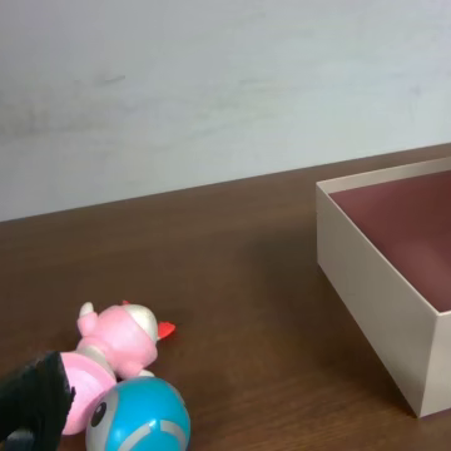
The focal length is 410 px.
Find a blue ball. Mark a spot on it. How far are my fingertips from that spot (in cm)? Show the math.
Where the fingertips would meet: at (262, 370), depth ≈ 9.5 cm
Blue ball: at (138, 420), depth ≈ 22.1 cm
Forward = object depth - fingertip depth = 22.1 - 9.5 = 12.6 cm
Right of the fingertips ≈ -6.9 cm
Down from the fingertips ≈ 7.2 cm
Total distance = sqrt(forward^2 + right^2 + down^2) = sqrt(12.6^2 + (-6.9)^2 + 7.2^2) = 16.1 cm
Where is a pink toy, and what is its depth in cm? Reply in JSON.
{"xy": [122, 332], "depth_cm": 30.4}
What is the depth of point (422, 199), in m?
0.424
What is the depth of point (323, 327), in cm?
34.8
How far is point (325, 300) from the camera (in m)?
0.379
